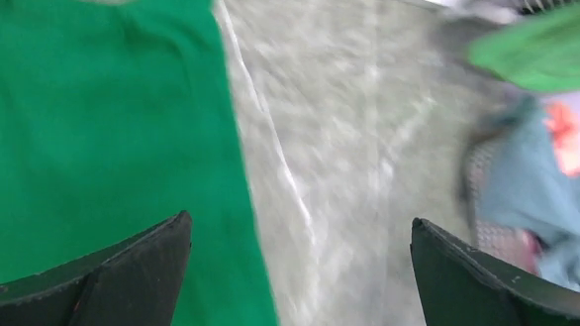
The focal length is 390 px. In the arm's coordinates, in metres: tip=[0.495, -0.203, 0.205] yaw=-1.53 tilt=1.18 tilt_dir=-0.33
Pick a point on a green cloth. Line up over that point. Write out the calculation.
Green cloth: pixel (120, 139)
Spot straight below the gripper: (146, 230)
Gap right in the image ≈ -0.024 m
Gap up in the image ≈ 0.063 m
Image right, in the arm's axes = (cos(yaw), sin(yaw)) = (cos(-1.53), sin(-1.53)) = (0.041, -0.999)
Image up, in the arm's axes = (-sin(yaw), cos(yaw)) = (0.999, 0.041)
Move = gap right × image right + gap up × image up = -0.024 × (0.041, -0.999) + 0.063 × (0.999, 0.041) = (0.062, 0.027) m
Goal = tip + move = (0.495, -0.203) + (0.062, 0.027) = (0.557, -0.176) m
Distance to move = √(0.062² + 0.027²) = 0.068 m
Lined up before moving (within 0.02 m)? 0.068 ≥ 0.02, so no
